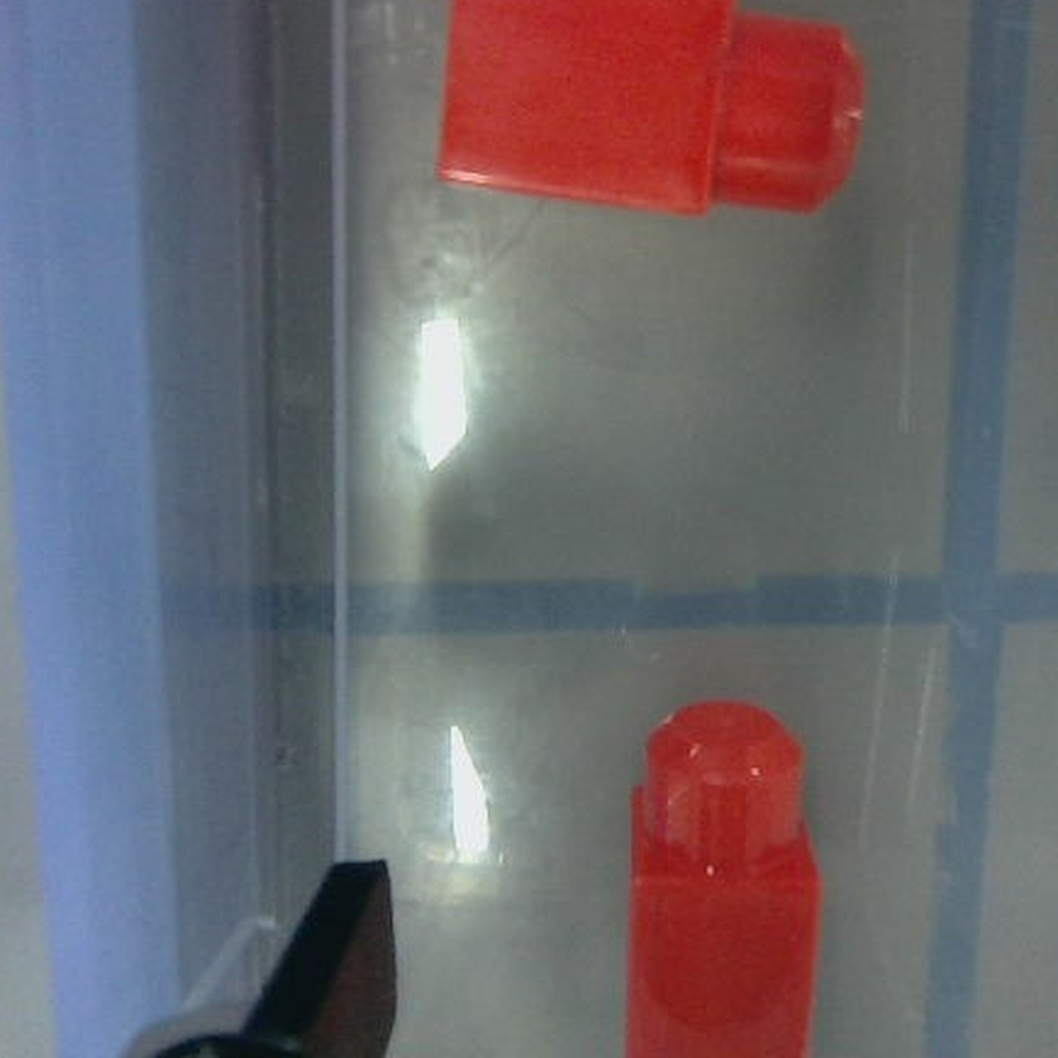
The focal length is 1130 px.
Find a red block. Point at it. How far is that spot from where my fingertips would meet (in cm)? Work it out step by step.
Where the fingertips would meet: at (722, 881), depth: about 16.0 cm
Red block: at (725, 888), depth: about 19.6 cm
Forward = object depth - fingertip depth = 19.6 - 16.0 = 3.6 cm
Right of the fingertips: about 0.3 cm
Down from the fingertips: about 1.4 cm
Distance = sqrt(forward^2 + right^2 + down^2) = sqrt(3.6^2 + 0.3^2 + 1.4^2) = 3.9 cm
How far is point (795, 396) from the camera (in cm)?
20.9
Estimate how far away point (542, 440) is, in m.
0.210
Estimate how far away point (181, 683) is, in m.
0.192
